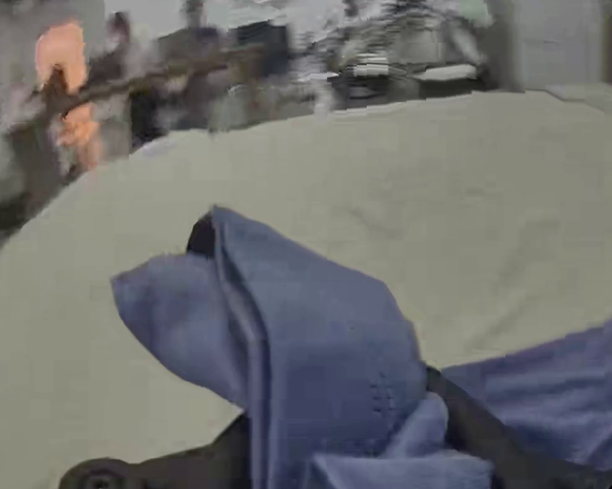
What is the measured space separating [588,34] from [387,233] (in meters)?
3.711

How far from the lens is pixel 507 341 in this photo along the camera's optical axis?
0.251 metres

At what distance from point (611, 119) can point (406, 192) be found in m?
0.701

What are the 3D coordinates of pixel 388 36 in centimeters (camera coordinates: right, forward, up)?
(90.8, 357.2, 243.9)

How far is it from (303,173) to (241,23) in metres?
8.033

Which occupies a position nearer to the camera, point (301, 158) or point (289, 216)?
point (289, 216)

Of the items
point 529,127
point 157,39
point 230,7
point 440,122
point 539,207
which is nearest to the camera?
point 539,207

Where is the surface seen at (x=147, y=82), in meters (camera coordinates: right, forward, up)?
(-0.874, 1.636, 0.820)

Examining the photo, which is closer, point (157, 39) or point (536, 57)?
point (157, 39)

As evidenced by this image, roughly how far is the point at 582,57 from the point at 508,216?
11.694 feet

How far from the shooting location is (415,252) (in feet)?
1.252

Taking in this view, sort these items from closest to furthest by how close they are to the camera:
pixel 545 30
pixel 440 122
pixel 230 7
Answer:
pixel 440 122 → pixel 545 30 → pixel 230 7

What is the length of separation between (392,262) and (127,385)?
0.300 m

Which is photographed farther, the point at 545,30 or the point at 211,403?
the point at 545,30

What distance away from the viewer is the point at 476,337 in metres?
0.265

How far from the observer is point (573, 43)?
230.9 centimetres

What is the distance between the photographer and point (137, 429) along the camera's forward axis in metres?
0.256

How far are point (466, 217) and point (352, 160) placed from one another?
30.6 centimetres

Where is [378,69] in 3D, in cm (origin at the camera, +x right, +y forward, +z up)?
(73.7, 341.9, 189.0)

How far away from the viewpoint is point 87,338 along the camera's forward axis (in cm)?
36.6

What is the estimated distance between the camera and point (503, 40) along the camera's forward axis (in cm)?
260.1

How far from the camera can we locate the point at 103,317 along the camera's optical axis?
39.5cm

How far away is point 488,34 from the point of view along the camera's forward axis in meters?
2.856
